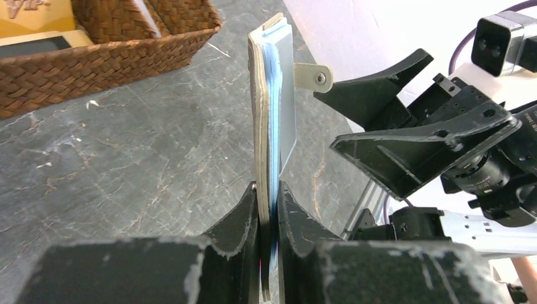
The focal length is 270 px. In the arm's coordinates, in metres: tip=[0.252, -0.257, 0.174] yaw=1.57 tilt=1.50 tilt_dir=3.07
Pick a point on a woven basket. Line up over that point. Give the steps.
Woven basket: pixel (45, 78)
Where the gripper would land: (143, 245)
Offset right in the image ~ -0.117 m
Offset up in the image ~ 0.084 m
Image right, in the arm's axes = (cos(yaw), sin(yaw)) = (cos(1.57), sin(1.57)) = (0.001, 1.000)
Image up, in the arm's axes = (-sin(yaw), cos(yaw)) = (-1.000, 0.001)
Move = offset right * image right + offset up * image up = -0.117 * (0.001, 1.000) + 0.084 * (-1.000, 0.001) = (-0.084, -0.117) m
New position = tip + move = (0.252, -0.257) + (-0.084, -0.117) = (0.168, -0.374) m
Distance to move = sqrt((-0.084)**2 + (-0.117)**2) = 0.144 m
Lined up before the move (within 0.02 m)? 0.144 >= 0.02, so no
